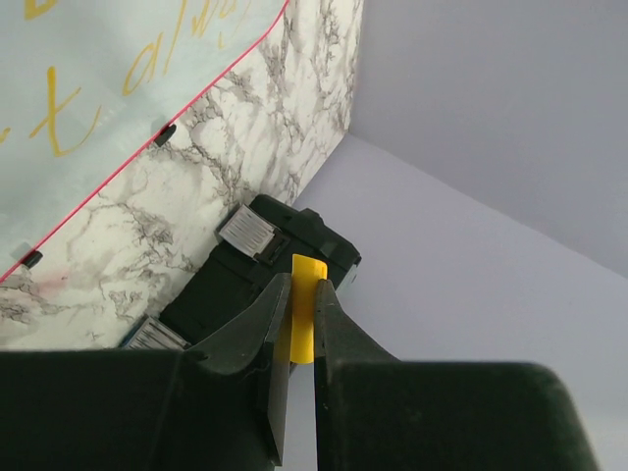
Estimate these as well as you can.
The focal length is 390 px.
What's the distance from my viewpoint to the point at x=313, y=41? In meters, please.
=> I'd say 0.563 m.
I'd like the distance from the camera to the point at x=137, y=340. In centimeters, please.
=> About 53.9 cm from the camera.
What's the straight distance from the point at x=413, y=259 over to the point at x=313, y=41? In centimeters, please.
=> I'd say 50.0 cm.
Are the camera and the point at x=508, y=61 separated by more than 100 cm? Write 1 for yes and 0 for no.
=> 0
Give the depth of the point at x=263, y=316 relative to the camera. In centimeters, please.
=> Roughly 10.1 cm from the viewpoint.
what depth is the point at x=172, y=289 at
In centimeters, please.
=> I'd estimate 58.8 cm.
